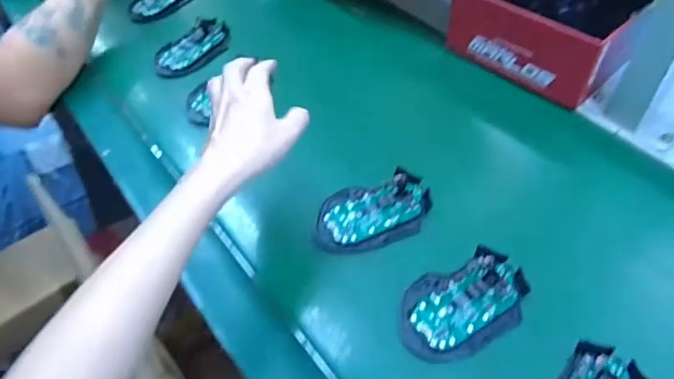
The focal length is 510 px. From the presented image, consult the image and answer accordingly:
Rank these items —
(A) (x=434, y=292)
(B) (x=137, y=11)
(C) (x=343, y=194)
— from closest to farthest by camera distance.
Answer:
(A) (x=434, y=292)
(C) (x=343, y=194)
(B) (x=137, y=11)

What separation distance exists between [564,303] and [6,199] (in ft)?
2.491

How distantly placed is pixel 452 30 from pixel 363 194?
26.7cm

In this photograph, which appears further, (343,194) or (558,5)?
(558,5)

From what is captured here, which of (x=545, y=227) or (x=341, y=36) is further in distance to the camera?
(x=341, y=36)

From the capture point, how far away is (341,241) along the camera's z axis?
473 millimetres

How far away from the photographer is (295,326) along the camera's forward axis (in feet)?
1.442

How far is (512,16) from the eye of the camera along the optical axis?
57.2 cm

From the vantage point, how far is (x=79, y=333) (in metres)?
0.276

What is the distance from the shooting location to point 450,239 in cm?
62.5

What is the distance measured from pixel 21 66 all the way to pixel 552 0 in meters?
0.680

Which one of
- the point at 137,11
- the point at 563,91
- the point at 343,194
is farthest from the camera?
the point at 137,11

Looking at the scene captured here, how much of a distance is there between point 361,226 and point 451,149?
208 millimetres

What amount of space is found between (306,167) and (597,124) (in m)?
0.334

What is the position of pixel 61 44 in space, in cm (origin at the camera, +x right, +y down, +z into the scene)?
(-33.5, -17.6, 61.4)

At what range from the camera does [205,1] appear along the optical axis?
76.9 cm

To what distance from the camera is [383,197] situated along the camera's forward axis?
1.630 feet

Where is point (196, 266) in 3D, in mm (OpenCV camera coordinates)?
(-131, 72, 470)

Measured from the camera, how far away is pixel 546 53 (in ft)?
1.849

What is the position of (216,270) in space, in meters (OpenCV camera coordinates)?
(-0.113, 0.076, 0.472)

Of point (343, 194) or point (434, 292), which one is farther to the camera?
point (343, 194)

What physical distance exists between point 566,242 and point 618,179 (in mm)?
88

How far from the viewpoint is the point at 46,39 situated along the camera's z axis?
59.9 cm
